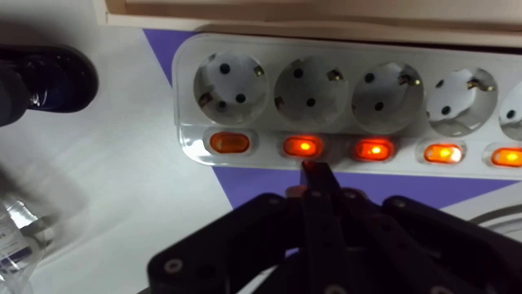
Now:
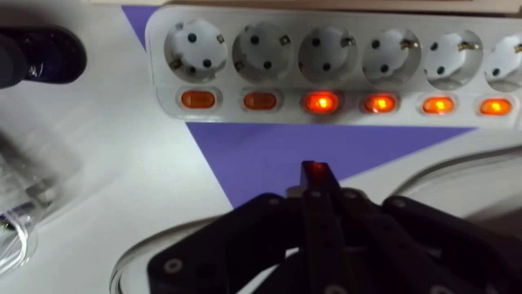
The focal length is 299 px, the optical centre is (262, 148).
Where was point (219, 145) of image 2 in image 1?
[244, 184]
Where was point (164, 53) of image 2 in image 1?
[193, 88]
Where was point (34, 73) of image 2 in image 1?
[36, 102]
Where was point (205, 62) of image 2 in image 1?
[239, 97]
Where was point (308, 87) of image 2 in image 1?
[361, 132]
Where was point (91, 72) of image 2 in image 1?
[103, 99]
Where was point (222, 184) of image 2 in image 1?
hidden
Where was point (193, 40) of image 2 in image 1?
[226, 71]
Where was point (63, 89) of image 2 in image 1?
[69, 117]
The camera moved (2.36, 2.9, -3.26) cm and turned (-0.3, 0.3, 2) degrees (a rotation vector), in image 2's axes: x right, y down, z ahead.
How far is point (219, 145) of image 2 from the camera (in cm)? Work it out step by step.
Match in image 1: (244, 184)
Lens distortion: small
With the camera's turn undone = (244, 184) rotated by (0.3, -0.3, -2) degrees = (244, 183)
Parallax in y = 183 - 145 = 38 px
Pixels from centre = 183 - 148 = 35 px
Depth = (focal length × move down - pixels from centre × move ahead) / parallax = (299 × 2.9 - 35 × (-3.26)) / 38 = (867.1 - (-114.1)) / 38 = 981.2 / 38 = 25.8 cm
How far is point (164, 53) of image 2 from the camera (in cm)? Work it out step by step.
Match in image 1: (193, 88)
Lens distortion: small
With the camera's turn undone = (193, 88) rotated by (0.3, -0.3, -2) degrees = (189, 89)
Parallax in y = 89 - 53 = 36 px
Pixels from centre = 89 - 148 = -59 px
Depth = (focal length × move down - pixels from centre × move ahead) / parallax = (299 × 2.9 - (-59) × (-3.26)) / 36 = (867.1 - 192.34) / 36 = 674.76 / 36 = 18.7 cm
